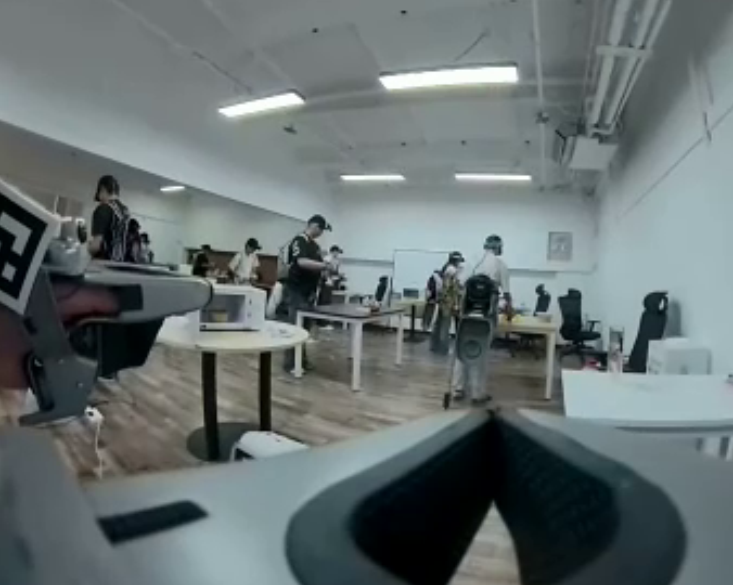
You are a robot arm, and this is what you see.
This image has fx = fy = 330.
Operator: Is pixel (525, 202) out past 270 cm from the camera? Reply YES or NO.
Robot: YES.
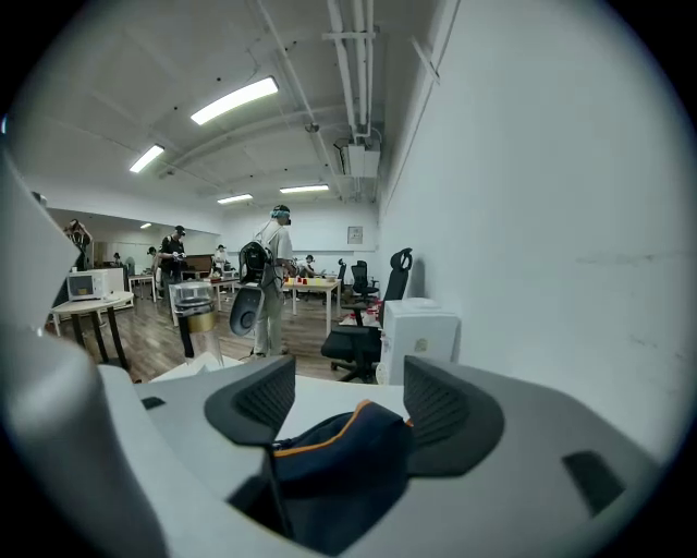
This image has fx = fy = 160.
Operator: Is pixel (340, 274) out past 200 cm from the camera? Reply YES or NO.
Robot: YES.
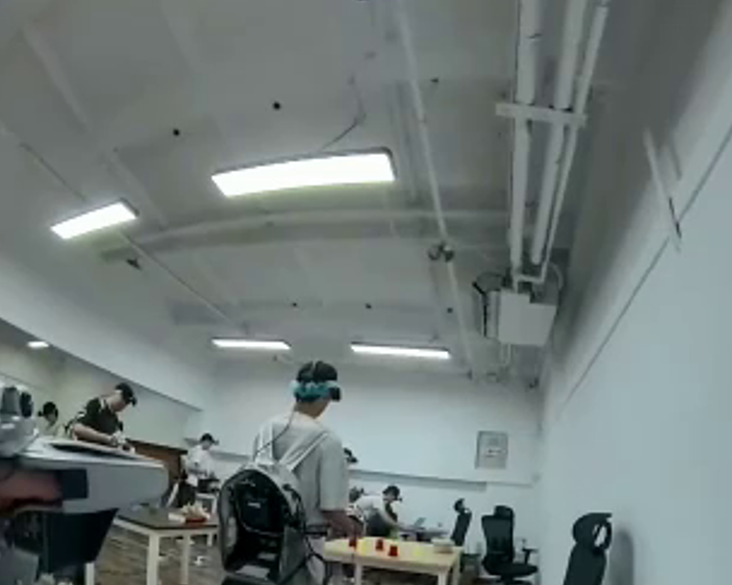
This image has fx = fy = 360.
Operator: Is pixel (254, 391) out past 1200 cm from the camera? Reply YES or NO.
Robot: NO.
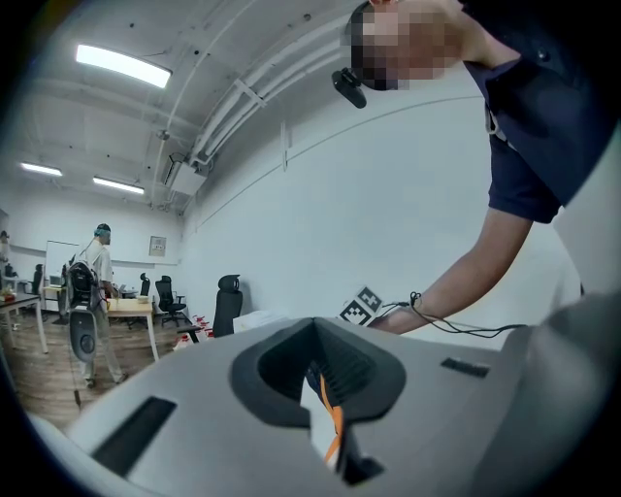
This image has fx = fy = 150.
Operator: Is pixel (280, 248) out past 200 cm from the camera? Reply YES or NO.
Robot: NO.
